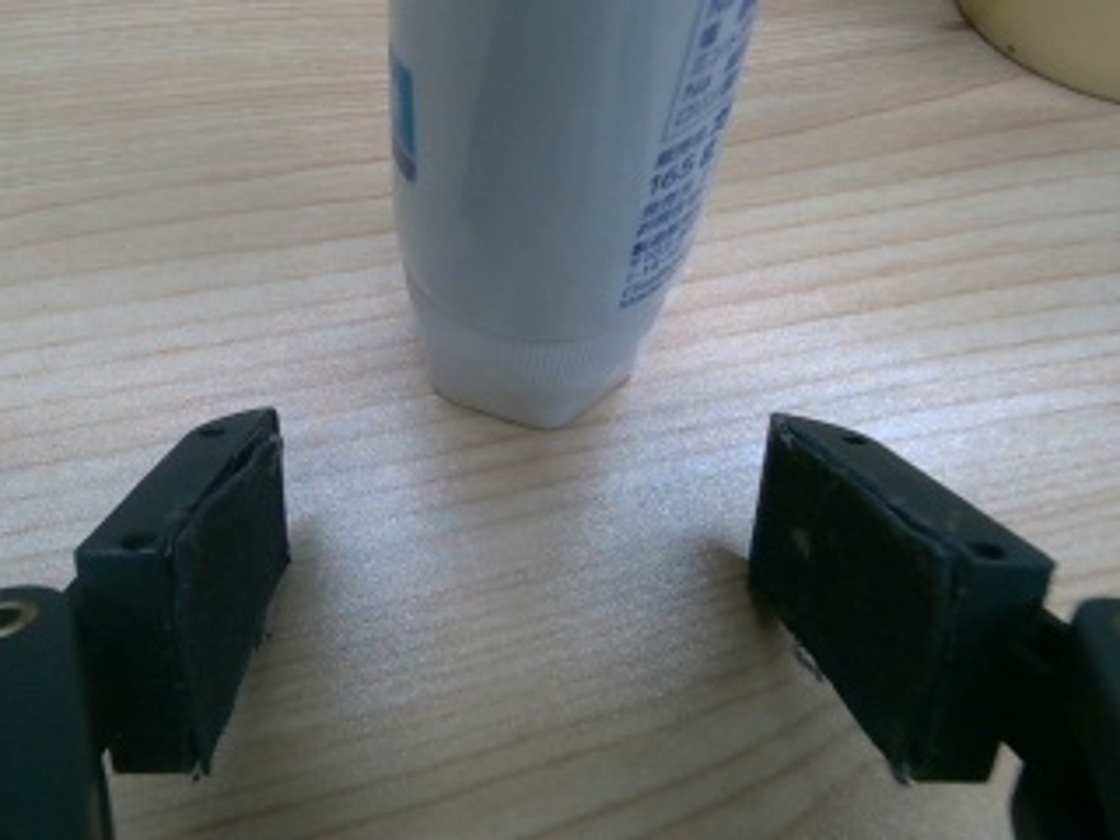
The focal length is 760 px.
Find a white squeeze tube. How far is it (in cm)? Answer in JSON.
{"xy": [558, 96], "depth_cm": 6.4}
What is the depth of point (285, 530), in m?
0.10
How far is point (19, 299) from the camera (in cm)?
12.8
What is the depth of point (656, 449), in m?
0.12
